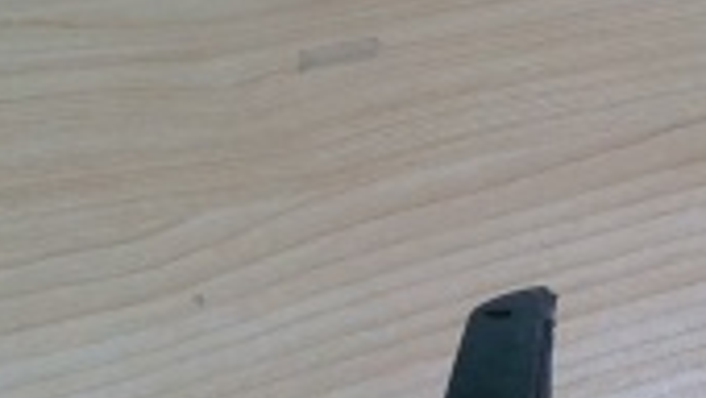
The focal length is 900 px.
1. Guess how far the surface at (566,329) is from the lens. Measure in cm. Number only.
17.4
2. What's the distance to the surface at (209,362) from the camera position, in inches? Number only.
6.9
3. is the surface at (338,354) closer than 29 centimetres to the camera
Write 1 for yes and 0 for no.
1
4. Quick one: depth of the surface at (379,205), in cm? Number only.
20.7
